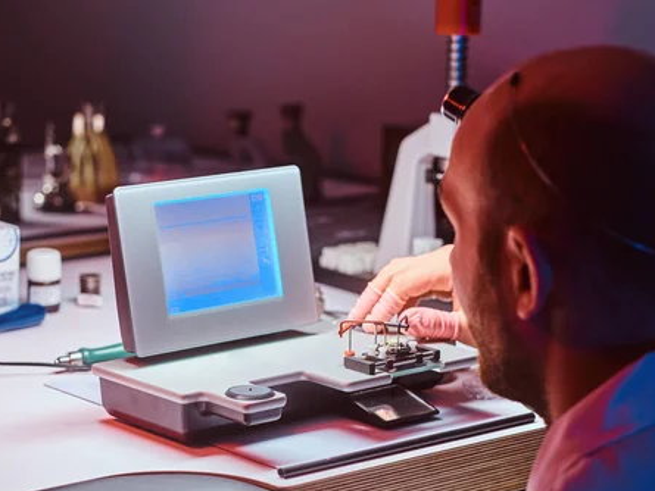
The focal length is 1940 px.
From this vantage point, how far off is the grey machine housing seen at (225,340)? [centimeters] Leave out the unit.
171.1
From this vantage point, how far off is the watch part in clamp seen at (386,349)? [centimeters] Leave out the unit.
168.1
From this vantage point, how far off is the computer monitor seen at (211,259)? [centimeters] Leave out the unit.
170.7
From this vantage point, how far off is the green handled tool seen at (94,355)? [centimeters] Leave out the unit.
179.4
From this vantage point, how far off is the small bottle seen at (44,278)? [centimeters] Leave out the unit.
201.6
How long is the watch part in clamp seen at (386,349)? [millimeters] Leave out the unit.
88
